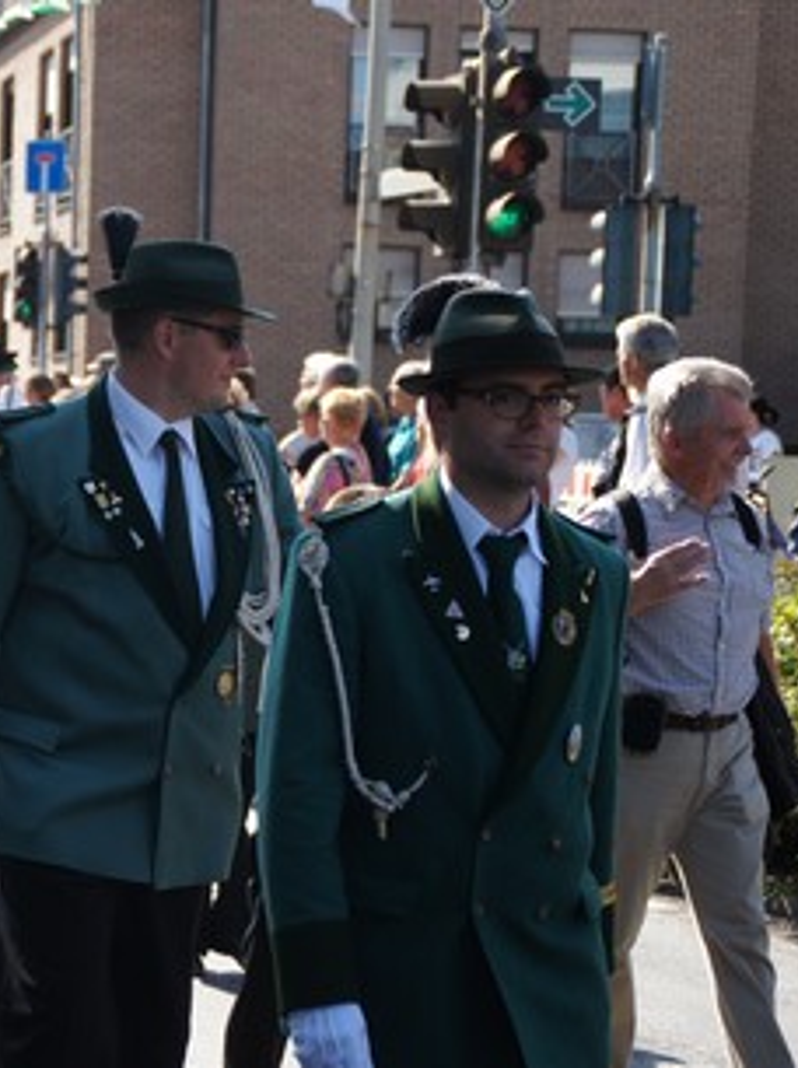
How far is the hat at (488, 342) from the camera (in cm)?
460.0
